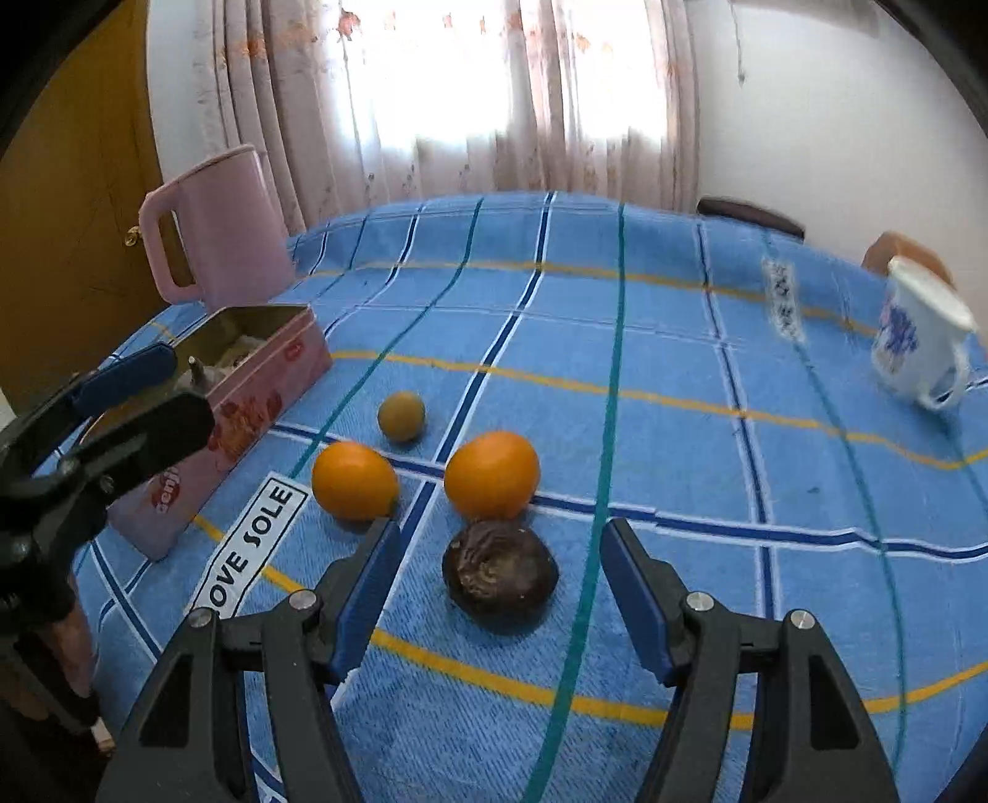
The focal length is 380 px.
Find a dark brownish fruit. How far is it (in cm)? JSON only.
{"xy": [499, 570], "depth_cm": 11.2}
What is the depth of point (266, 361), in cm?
20.3
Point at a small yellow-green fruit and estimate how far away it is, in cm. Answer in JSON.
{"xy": [402, 411], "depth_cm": 18.5}
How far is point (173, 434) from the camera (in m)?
0.074
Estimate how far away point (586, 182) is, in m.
1.359
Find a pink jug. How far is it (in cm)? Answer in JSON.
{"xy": [231, 227], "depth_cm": 32.3}
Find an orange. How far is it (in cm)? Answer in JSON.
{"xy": [492, 475], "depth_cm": 13.8}
